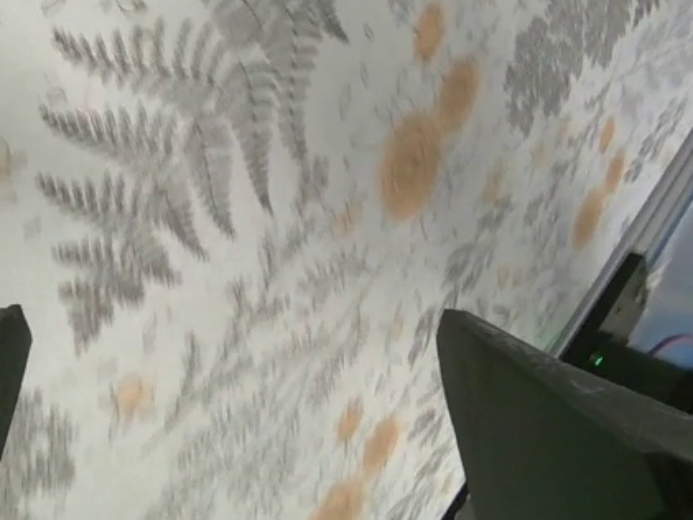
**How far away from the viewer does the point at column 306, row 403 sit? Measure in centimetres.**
30.1 cm

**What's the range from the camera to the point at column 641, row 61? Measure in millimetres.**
479 mm

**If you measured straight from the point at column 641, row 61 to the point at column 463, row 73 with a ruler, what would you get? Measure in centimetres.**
21.4 cm

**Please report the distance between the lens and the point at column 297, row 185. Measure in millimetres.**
255 mm

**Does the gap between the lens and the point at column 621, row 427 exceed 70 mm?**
yes

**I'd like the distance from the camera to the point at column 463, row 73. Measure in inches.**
12.6 in

